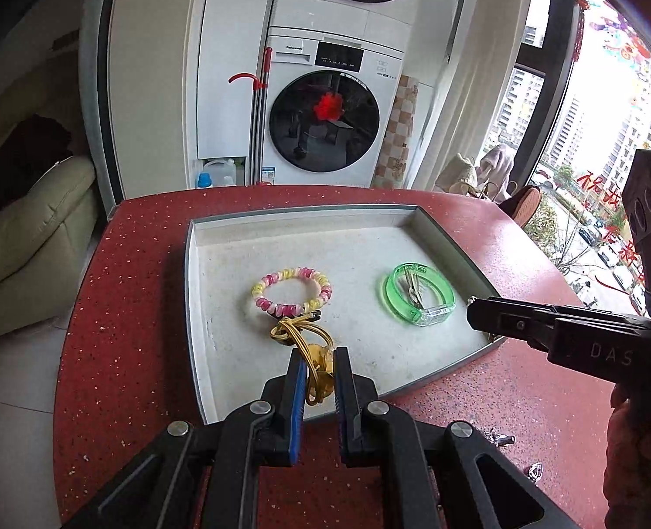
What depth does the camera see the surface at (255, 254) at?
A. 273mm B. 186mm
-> A.
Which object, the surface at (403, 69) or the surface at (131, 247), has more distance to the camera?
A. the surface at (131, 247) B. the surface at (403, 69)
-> B.
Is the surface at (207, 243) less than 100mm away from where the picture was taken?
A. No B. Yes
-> A.
